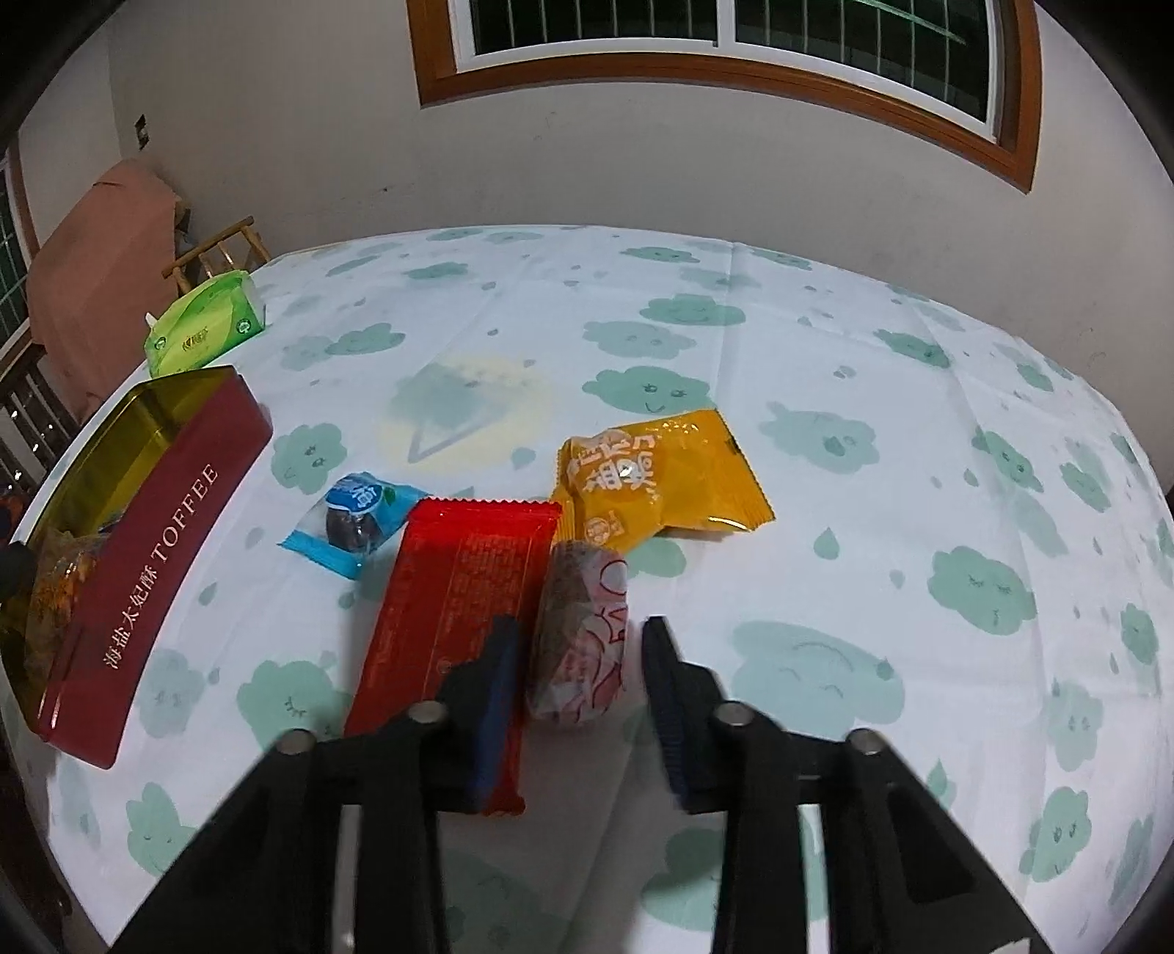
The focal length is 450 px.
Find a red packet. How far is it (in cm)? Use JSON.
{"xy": [470, 561], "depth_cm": 15.1}
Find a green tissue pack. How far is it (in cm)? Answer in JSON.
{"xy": [221, 312], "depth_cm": 29.5}
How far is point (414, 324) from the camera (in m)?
0.29
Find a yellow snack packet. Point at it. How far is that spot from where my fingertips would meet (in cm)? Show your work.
Where the fingertips would meet: at (582, 632), depth ~ 12.9 cm
Yellow snack packet: at (629, 481), depth ~ 15.8 cm
Ahead = object depth - fingertip depth = 15.8 - 12.9 = 2.9 cm
Right of the fingertips ~ 1.7 cm
Down from the fingertips ~ -4.6 cm
Straight-line distance = sqrt(ahead**2 + right**2 + down**2) = sqrt(2.9**2 + 1.7**2 + (-4.6)**2) = 5.7 cm
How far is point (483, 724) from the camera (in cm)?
7.5
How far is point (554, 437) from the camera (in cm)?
20.6
